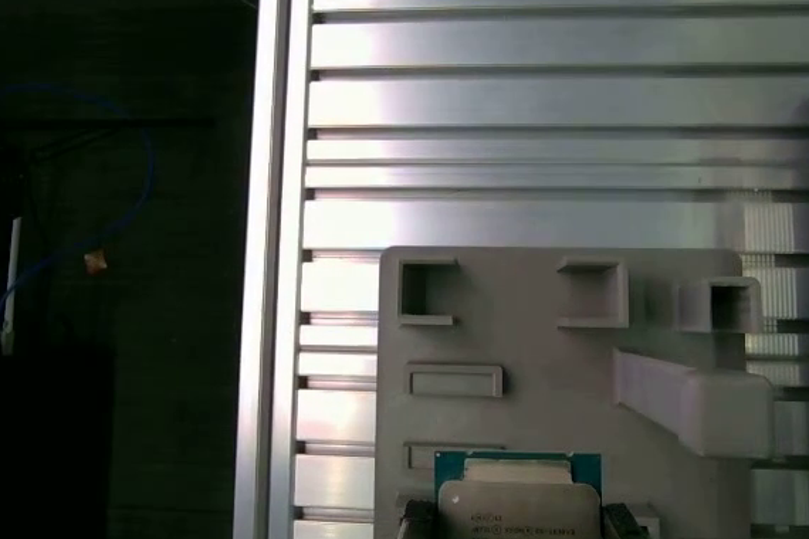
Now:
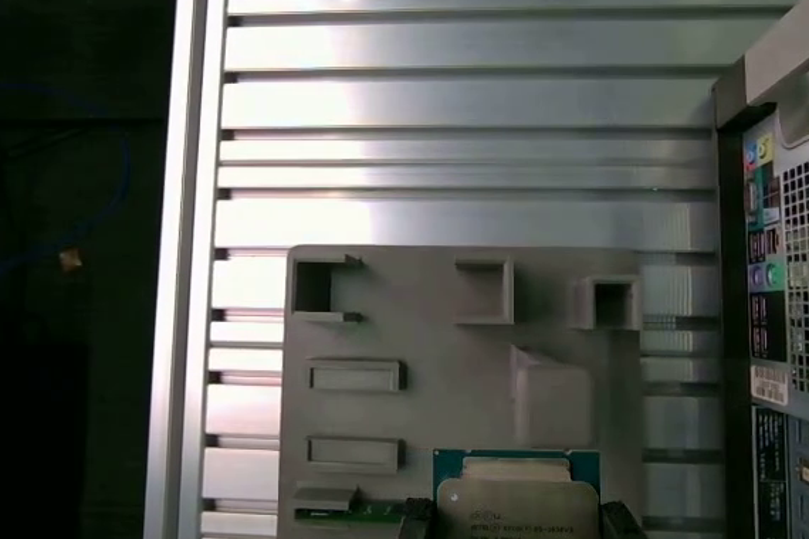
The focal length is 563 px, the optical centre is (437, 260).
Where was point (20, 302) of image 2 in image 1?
[45, 304]
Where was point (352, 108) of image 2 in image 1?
[441, 107]
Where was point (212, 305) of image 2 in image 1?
[300, 308]
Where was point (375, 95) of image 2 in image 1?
[464, 94]
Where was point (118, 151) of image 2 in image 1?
[143, 151]
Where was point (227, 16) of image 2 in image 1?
[312, 13]
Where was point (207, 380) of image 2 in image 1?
[297, 385]
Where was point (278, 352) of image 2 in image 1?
[369, 356]
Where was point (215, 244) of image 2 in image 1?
[303, 245]
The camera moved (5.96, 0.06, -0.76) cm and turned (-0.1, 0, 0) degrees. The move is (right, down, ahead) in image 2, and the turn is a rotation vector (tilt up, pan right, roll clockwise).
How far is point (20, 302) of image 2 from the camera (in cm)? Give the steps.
In image 1: (45, 304)
Lens distortion: small
Corrected for the turn = (45, 304) rotated by (0.1, 0, 0) degrees = (45, 303)
Shift in x = 45 - 20 = 25 px
Pixels from centre = 45 - 437 = -392 px
Depth = (focal length × move right - pixels from centre × move ahead) / shift = (563 × 5.96 - (-392) × (-0.76)) / 25 = (3355.48 - 297.92) / 25 = 3057.56 / 25 = 122.3 cm
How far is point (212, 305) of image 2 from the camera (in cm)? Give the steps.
In image 1: (300, 308)
Lens distortion: small
Corrected for the turn = (300, 308) rotated by (0.1, 0, 0) degrees = (300, 307)
Shift in x = 300 - 212 = 88 px
Pixels from centre = 300 - 437 = -137 px
Depth = (focal length × move right - pixels from centre × move ahead) / shift = (563 × 5.96 - (-137) × (-0.76)) / 88 = (3355.48 - 104.12) / 88 = 3251.36 / 88 = 36.9 cm
